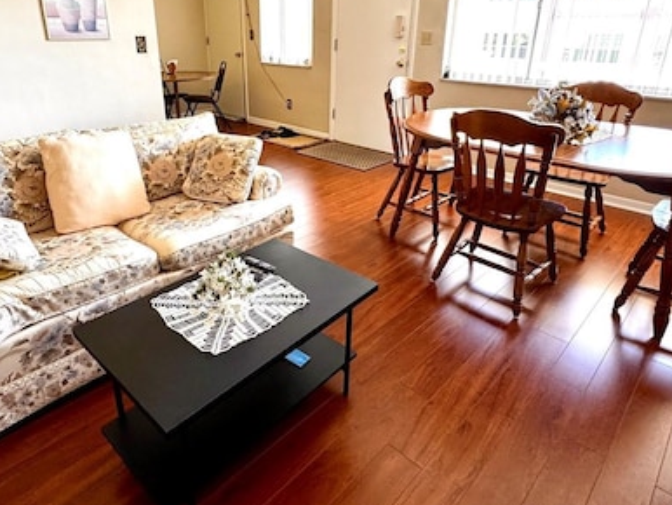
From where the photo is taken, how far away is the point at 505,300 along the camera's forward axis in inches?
91.4

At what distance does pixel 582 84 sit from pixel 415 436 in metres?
2.41

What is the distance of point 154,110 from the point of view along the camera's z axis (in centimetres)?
346

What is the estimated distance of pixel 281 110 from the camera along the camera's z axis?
17.9 feet

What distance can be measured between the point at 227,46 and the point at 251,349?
560 cm

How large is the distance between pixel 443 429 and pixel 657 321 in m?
1.15

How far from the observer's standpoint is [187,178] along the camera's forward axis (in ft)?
7.56

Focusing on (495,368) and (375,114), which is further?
(375,114)

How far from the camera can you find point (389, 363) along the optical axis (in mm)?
1872

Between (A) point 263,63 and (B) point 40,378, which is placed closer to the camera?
(B) point 40,378

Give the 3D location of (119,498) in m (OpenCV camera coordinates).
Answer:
(-0.63, 0.70, 1.32)

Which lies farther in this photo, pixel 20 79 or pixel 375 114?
pixel 375 114

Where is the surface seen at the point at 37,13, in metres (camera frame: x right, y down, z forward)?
(-1.99, -1.59, 2.59)

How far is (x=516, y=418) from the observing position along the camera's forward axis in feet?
5.49

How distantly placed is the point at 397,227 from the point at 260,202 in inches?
41.6

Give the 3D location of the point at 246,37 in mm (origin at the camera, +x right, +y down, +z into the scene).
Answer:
(-1200, -2858, 5406)

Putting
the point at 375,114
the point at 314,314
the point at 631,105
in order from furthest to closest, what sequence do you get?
the point at 375,114, the point at 631,105, the point at 314,314

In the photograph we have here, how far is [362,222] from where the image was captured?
10.1ft

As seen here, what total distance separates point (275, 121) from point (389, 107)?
3.22 m

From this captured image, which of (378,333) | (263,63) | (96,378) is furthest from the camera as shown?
(263,63)

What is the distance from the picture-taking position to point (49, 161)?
184 cm

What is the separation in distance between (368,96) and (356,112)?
236 mm

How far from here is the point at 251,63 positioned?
5509mm
